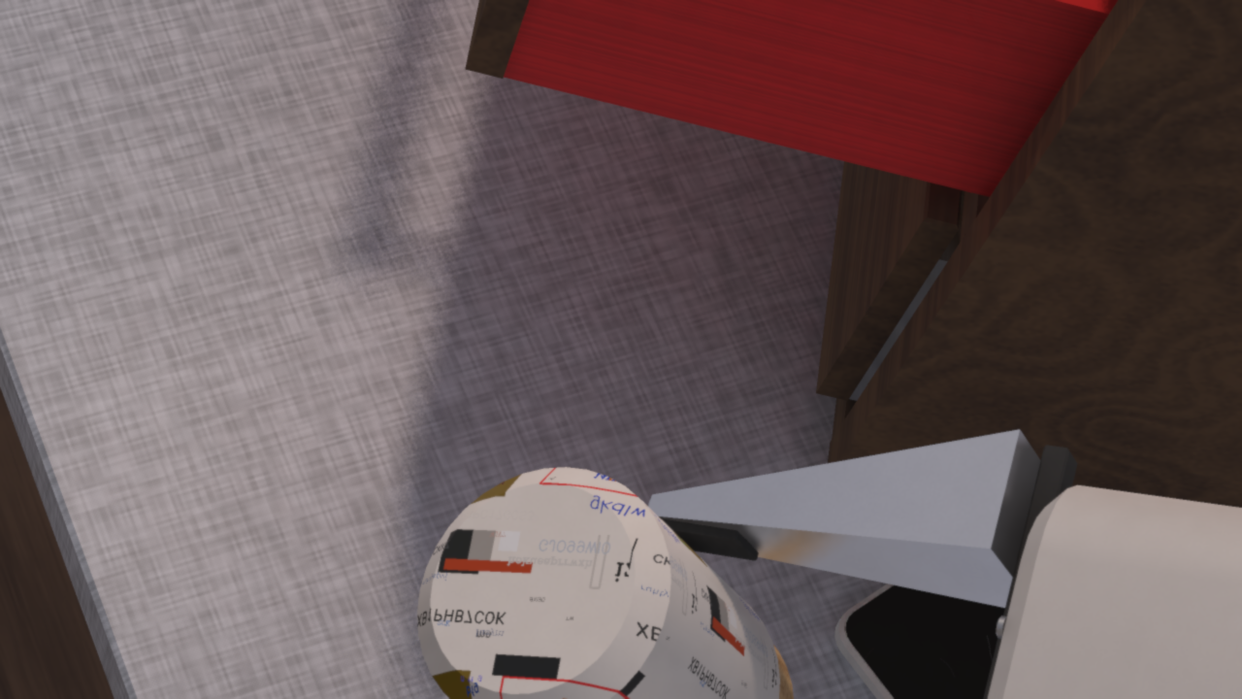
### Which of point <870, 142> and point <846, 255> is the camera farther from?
point <846, 255>

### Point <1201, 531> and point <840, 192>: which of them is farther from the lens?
point <840, 192>

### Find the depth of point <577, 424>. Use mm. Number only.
1016

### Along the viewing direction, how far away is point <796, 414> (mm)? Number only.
1038

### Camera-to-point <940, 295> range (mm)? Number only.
918

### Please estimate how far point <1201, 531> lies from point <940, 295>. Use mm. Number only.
323

